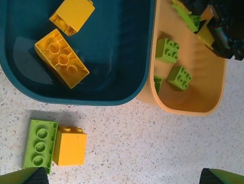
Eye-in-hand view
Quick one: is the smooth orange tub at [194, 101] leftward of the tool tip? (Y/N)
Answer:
N.
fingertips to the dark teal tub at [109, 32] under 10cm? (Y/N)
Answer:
N.
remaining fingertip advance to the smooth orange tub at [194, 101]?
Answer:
0.259m.
